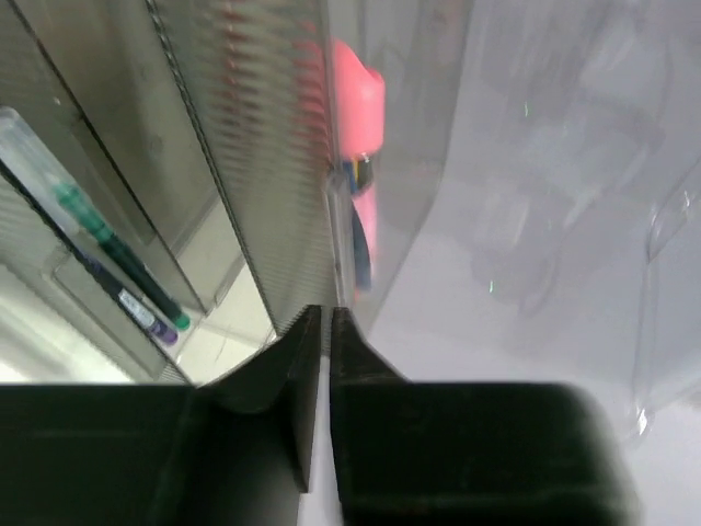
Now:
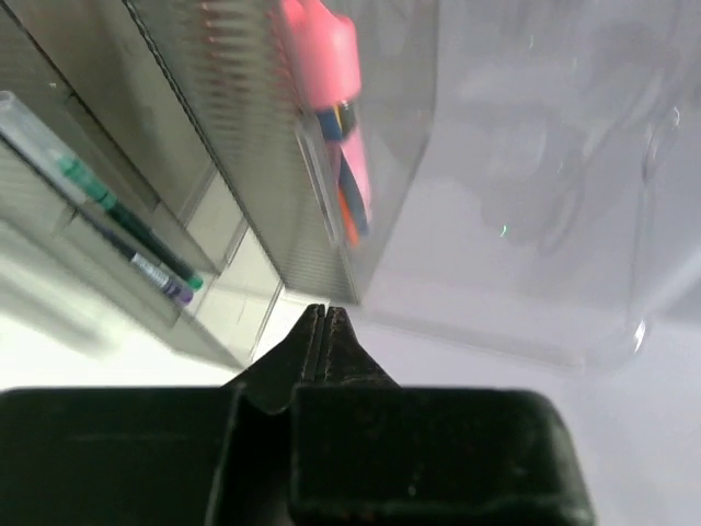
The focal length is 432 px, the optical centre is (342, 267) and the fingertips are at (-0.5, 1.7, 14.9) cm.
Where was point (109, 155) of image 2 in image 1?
[110, 183]
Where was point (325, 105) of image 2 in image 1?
[347, 156]
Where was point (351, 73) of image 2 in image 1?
[375, 128]
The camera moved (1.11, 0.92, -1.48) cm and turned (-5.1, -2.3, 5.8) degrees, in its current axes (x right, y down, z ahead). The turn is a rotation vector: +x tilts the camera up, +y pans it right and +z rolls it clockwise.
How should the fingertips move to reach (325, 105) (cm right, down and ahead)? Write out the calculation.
In image 1: (347, 156)
Lens distortion: small
Without the rotation = (347, 156) rotated by (5.1, 2.3, -5.8) degrees = (351, 113)
Shift in x = 351 - 325 = 26 px
Pixels from centre = 351 - 342 = 9 px
Depth = (focal length × move right - pixels from centre × move ahead) / shift = (432 × 1.11 - 9 × (-1.48)) / 26 = (479.52 - (-13.32)) / 26 = 492.84 / 26 = 19.0 cm
Right of the camera = (x - centre x) × depth / focal length = (325 - 342) × 19.0 / 432 = -0.7 cm
Down from the camera = (y - centre y) × depth / focal length = (105 - 267) × 19.0 / 432 = -7.1 cm
From the fingertips = (right, down, depth) - fingertips = (-0.7, -7.1, 19.0) - (-0.5, 1.7, 14.9) = (-0.2, -8.8, 4.1) cm
Would closing now pinch that exact spot? no
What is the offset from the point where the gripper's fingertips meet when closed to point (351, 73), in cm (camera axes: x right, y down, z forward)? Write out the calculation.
In image 1: (375, 128)
Lens distortion: small
Without the rotation = (375, 128) rotated by (5.1, 2.3, -5.8) degrees = (377, 80)
Shift in x = 377 - 351 = 26 px
Pixels from centre = 377 - 342 = 35 px
Depth = (focal length × move right - pixels from centre × move ahead) / shift = (432 × 1.11 - 35 × (-1.48)) / 26 = (479.52 - (-51.8)) / 26 = 531.32 / 26 = 20.4 cm
Right of the camera = (x - centre x) × depth / focal length = (351 - 342) × 20.4 / 432 = 0.4 cm
Down from the camera = (y - centre y) × depth / focal length = (73 - 267) × 20.4 / 432 = -9.2 cm
From the fingertips = (right, down, depth) - fingertips = (0.4, -9.2, 20.4) - (-0.5, 1.7, 14.9) = (0.9, -10.9, 5.5) cm
Would closing now pinch that exact spot? no
